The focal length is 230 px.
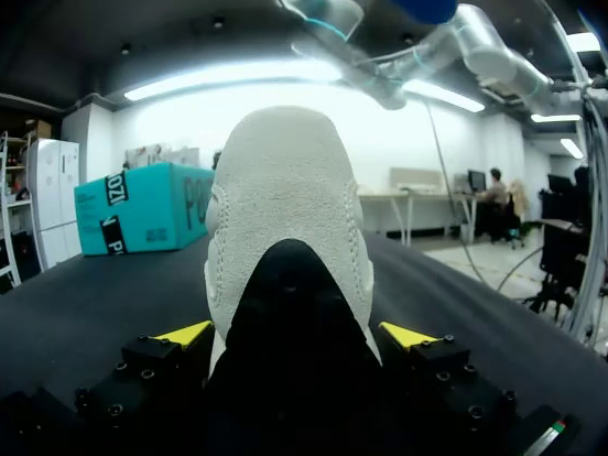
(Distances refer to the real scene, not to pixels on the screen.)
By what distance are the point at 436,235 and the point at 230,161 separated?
4.161 m

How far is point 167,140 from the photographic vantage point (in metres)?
2.759

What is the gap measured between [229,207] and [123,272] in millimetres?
286

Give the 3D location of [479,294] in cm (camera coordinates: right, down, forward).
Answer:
(15.8, 5.7, 15.8)

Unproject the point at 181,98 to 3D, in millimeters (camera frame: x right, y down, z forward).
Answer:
(-1775, -1938, 2692)

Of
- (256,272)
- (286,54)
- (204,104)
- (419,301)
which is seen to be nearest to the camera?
(256,272)

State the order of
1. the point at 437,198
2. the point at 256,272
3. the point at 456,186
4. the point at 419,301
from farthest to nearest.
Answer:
the point at 456,186 → the point at 437,198 → the point at 419,301 → the point at 256,272

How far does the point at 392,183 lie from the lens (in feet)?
10.658

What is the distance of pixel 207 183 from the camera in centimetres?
53.6

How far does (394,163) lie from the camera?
3247 millimetres

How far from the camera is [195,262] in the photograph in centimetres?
29.9

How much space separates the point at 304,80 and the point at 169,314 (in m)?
3.542

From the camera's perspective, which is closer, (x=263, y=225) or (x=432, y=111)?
(x=263, y=225)

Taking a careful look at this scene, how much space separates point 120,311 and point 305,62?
3.270 m

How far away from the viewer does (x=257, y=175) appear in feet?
0.326

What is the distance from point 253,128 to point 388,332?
0.113 m

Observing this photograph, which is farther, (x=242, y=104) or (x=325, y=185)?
(x=242, y=104)

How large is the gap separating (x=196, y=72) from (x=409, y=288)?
10.843ft

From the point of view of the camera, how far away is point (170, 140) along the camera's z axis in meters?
2.765

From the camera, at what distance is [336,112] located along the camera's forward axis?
9.979 ft

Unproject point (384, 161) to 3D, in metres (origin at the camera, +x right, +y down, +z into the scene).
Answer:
(1.203, -1.000, 3.226)

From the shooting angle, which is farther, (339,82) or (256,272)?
(339,82)

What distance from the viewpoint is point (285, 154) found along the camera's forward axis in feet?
0.334
